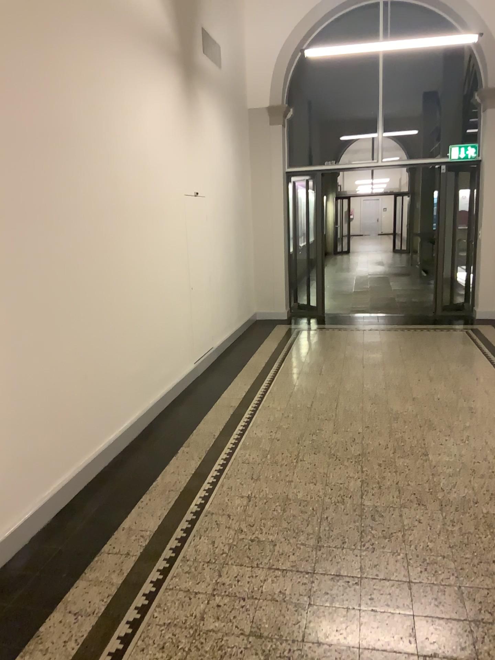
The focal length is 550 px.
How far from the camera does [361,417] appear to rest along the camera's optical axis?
4.11 meters

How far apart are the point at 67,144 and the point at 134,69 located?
50.3 inches

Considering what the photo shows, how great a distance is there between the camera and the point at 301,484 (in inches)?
123

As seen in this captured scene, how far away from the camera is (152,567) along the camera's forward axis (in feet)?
7.99

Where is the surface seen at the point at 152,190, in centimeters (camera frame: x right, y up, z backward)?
(-75, 105, -436)

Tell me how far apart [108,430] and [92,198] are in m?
1.48

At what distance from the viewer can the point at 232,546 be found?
2.56 m

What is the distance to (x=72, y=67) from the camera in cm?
310

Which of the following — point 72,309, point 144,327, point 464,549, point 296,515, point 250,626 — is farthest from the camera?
point 144,327

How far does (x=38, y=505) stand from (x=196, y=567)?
0.90 meters

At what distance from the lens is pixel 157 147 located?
4.50 metres

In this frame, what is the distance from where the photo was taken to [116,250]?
12.1 feet

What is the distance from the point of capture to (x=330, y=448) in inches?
141

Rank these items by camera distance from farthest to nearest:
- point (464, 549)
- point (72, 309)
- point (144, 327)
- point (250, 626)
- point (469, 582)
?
point (144, 327), point (72, 309), point (464, 549), point (469, 582), point (250, 626)

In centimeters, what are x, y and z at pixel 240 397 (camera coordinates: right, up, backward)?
(-6, -63, -465)

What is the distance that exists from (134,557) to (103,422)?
3.80ft

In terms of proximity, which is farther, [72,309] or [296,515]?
[72,309]

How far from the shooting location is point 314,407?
435 centimetres

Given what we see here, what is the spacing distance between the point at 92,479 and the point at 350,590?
67.1 inches

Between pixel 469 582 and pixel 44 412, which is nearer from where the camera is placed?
pixel 469 582

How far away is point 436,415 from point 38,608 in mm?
2976

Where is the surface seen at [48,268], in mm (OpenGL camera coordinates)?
(-1036, 286, -2881)
